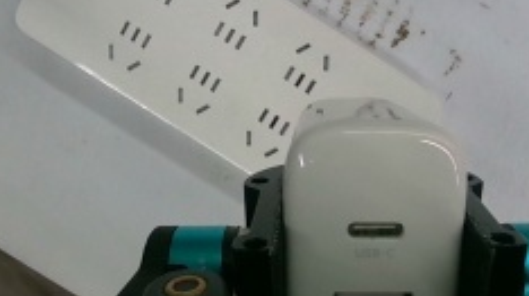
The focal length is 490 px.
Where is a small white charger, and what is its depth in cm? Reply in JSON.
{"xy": [376, 172], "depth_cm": 8.4}
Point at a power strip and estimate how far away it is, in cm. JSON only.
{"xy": [143, 7], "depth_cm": 24.9}
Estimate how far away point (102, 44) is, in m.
0.253
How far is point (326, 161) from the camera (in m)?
0.083
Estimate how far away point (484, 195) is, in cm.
28.2
